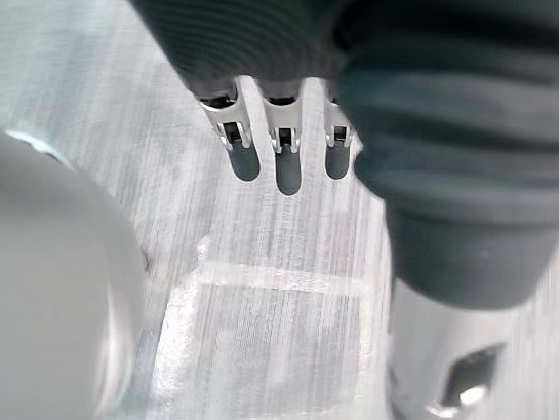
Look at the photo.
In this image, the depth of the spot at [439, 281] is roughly 81 mm.
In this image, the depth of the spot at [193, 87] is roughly 81 mm.
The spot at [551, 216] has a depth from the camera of 61 mm.
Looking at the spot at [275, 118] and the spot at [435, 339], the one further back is the spot at [275, 118].
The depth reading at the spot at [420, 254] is 76 mm.
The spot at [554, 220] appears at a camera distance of 62 mm.
